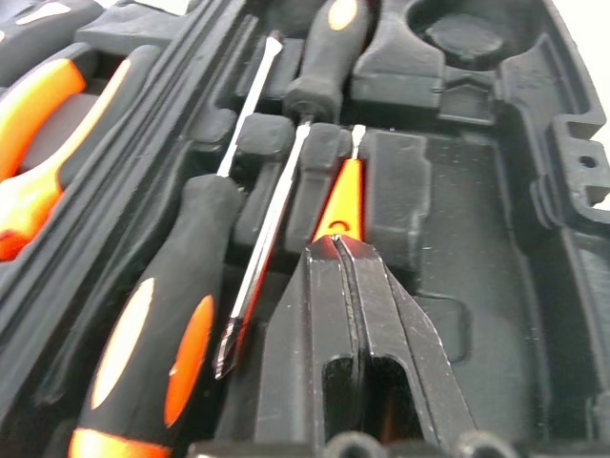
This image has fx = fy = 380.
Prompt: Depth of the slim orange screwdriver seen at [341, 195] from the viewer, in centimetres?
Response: The slim orange screwdriver seen at [341, 195] sits 11.3 cm from the camera.

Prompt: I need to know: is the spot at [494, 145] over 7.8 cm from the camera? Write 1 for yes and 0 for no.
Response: 1

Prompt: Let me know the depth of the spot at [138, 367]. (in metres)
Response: Relative to the camera, the spot at [138, 367] sits at a depth of 0.082 m.

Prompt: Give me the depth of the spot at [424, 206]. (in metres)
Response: The distance from the camera to the spot at [424, 206] is 0.108 m.

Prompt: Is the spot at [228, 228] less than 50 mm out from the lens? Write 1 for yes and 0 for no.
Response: 0

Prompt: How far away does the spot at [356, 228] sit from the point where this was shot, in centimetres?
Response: Looking through the camera, the spot at [356, 228] is about 10.6 cm away.

